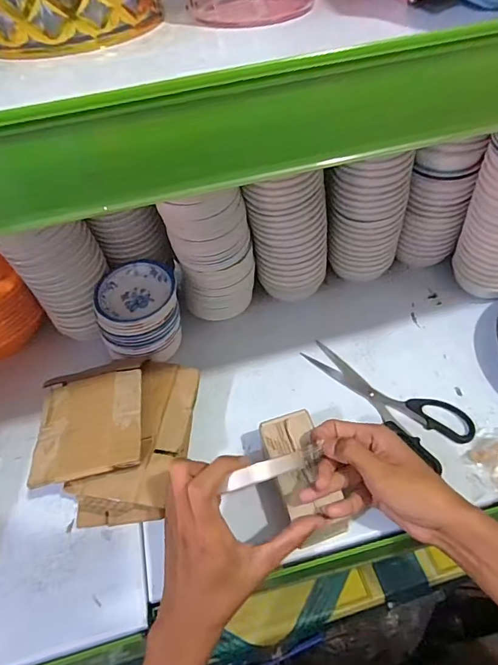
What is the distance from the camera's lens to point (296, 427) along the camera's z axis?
1.327ft

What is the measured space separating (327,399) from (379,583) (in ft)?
0.70

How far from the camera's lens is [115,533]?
40.5 centimetres

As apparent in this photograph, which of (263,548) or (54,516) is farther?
(54,516)

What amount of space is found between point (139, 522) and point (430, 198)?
473 millimetres

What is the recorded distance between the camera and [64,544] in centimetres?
40.2

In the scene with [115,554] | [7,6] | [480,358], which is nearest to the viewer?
[7,6]

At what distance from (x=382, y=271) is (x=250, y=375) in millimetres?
232

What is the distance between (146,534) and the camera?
0.40 metres

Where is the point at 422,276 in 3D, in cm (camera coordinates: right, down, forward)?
(23.6, -7.6, 58.2)

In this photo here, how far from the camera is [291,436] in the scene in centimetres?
39.9

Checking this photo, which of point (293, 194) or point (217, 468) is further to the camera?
point (293, 194)

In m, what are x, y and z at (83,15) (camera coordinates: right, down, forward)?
(-0.073, -0.139, 0.188)

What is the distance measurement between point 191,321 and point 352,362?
8.18 inches

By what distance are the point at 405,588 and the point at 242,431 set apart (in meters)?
0.26

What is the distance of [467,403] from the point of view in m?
0.46

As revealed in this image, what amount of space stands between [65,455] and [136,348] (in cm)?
13.8

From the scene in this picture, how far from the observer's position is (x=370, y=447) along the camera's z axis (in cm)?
36.4

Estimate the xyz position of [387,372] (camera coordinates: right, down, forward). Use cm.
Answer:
(16.0, 4.6, 49.6)

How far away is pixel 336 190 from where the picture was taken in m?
0.49

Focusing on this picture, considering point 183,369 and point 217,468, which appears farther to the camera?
point 183,369

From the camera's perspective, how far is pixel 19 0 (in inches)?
7.09

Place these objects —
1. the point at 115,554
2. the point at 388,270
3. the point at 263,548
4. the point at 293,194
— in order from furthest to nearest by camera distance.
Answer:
the point at 388,270 → the point at 293,194 → the point at 115,554 → the point at 263,548
